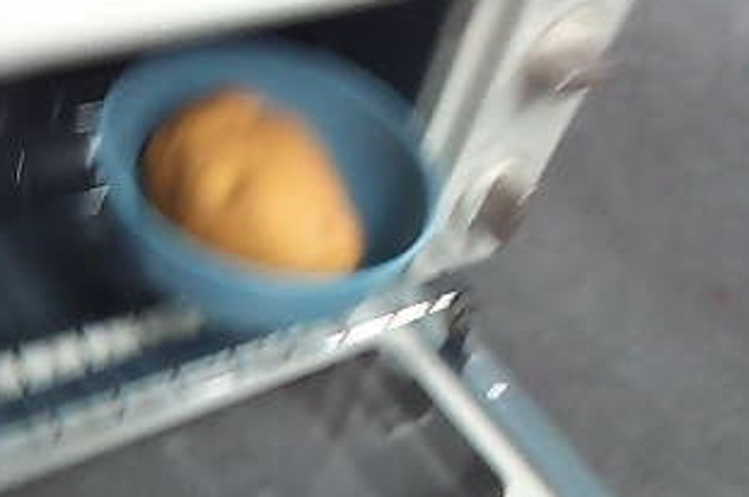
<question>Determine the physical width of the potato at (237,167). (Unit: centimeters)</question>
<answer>8.4 centimeters</answer>
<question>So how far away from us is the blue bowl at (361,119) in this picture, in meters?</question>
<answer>0.424 meters</answer>
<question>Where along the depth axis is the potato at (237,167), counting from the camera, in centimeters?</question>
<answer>38.0 centimeters</answer>
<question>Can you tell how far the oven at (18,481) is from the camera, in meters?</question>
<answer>0.436 meters</answer>
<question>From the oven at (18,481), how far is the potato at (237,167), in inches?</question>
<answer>6.1 inches</answer>
